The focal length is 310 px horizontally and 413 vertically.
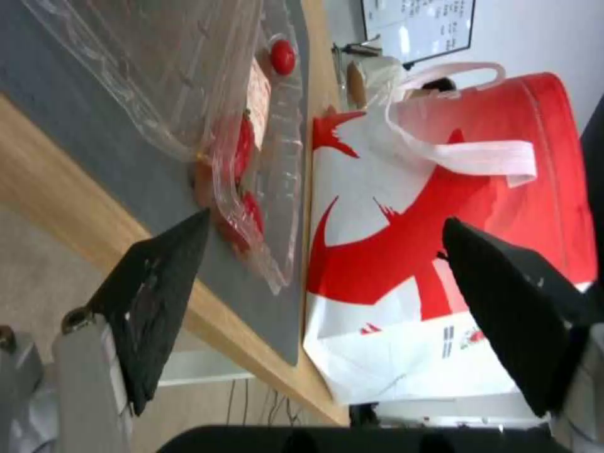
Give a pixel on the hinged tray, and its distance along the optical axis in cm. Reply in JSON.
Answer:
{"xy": [207, 95], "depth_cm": 18.0}

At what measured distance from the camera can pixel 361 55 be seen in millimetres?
2012

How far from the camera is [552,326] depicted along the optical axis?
0.248 ft

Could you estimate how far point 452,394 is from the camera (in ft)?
1.172

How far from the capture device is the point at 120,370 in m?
0.073

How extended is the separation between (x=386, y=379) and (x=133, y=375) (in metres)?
0.312

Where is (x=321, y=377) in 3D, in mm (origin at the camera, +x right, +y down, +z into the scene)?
(25, 142, 385)

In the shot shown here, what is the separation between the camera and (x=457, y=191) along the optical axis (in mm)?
292

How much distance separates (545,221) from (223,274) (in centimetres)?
27.4

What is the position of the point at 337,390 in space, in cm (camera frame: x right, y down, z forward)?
(4.5, 15.2, 37.8)

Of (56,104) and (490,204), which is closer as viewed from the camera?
(56,104)

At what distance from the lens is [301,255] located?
0.346 meters

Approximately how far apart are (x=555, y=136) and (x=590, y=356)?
26.9 centimetres

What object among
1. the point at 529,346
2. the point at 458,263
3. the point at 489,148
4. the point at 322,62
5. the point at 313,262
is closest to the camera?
the point at 529,346

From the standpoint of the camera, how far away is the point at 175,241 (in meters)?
0.099

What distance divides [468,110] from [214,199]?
0.970 feet

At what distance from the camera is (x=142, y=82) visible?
0.134 meters

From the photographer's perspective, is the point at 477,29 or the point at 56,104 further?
the point at 477,29
